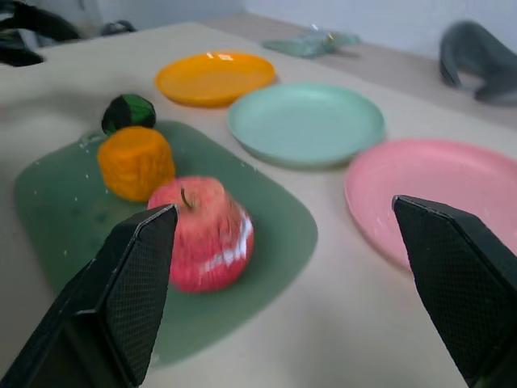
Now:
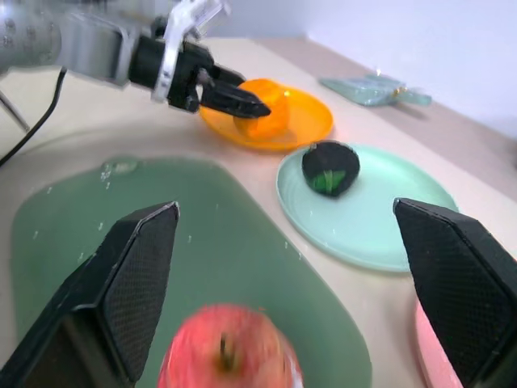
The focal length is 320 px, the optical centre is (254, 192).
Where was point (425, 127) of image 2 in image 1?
[359, 63]
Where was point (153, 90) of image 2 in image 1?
moved
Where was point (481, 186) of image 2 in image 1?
[406, 97]
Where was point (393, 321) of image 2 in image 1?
[332, 195]
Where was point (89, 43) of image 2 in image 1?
moved
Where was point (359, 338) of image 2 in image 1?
[305, 209]
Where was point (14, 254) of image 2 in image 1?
[21, 209]
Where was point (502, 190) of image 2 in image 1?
[424, 97]
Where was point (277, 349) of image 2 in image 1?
[223, 192]
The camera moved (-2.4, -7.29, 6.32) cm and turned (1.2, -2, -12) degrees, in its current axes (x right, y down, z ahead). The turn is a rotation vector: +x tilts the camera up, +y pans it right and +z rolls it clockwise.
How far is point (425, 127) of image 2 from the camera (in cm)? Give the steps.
In image 1: (359, 63)
Lens distortion: small
With the camera's turn undone = (359, 63) rotated by (-1.2, 2, 12) degrees = (395, 95)
Parallax in y = 95 − 127 = -32 px
Pixels from centre = 95 − 192 = -97 px
Depth = (focal length × move down − pixels from centre × move ahead) / parallax = (320 × (-7.29) − (-97) × 6.32) / (-32) = (-2332.8 − (-613.04)) / (-32) = -1719.76 / (-32) = 53.7 cm
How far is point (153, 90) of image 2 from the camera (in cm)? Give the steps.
In image 1: it moved, so can't triangulate
Depth by eye ≈ 31.5 cm
